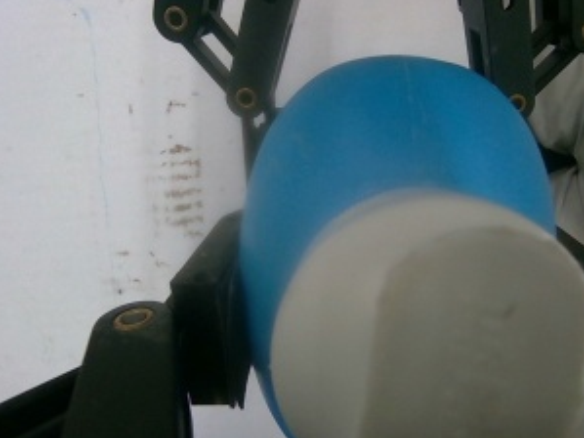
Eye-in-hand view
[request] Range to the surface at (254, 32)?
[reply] I'd estimate 9.9 cm.
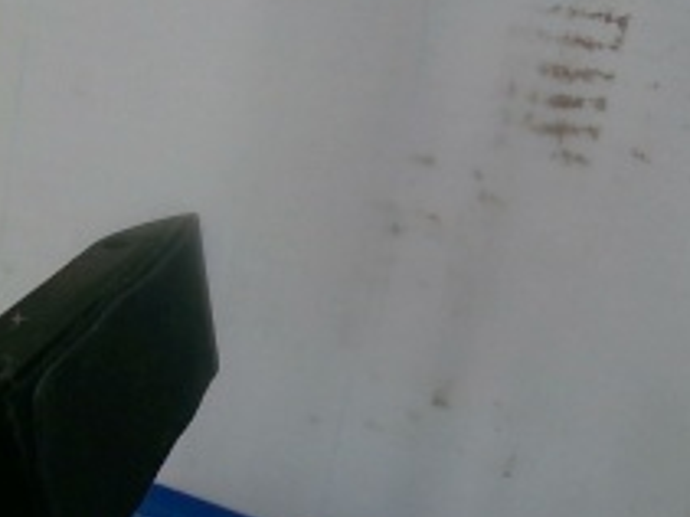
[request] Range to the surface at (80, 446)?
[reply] I'd estimate 7.3 cm.
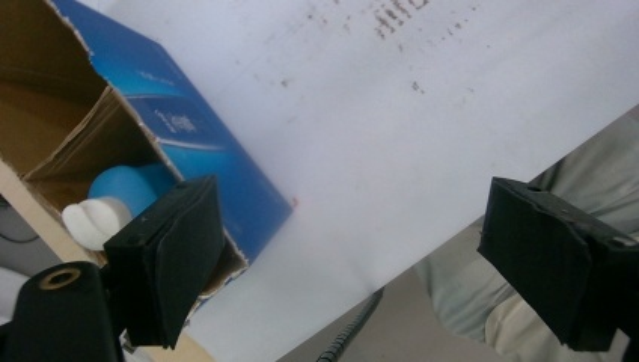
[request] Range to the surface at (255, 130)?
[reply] I'd estimate 37.5 cm.
